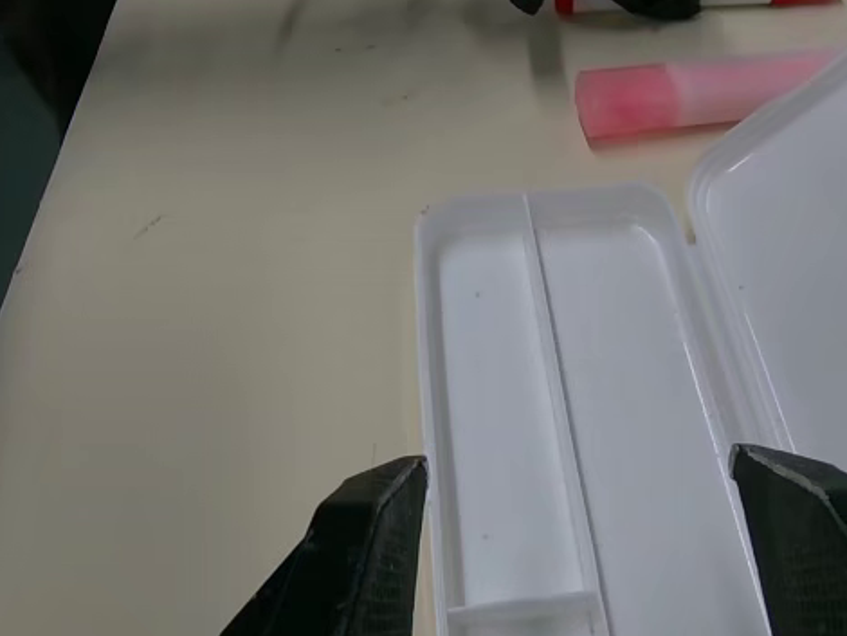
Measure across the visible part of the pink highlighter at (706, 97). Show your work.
Physical size ~ 2.4 cm
Edges: (703, 61), (709, 124)
Size in the image = sqrt((709 - 703)**2 + (124 - 61)**2) = 63 px
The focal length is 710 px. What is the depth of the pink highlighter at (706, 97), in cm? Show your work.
Depth = focal length * physical size / size in the image = 710 * 2.4 / 63 = 27.0 cm
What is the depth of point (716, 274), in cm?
21.6
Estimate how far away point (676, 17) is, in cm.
30.4
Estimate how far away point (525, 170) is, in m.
0.256
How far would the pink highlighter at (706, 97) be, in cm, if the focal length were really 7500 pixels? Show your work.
Depth = focal length * physical size / size in the image = 7500 * 2.4 / 63 = 285.7 cm
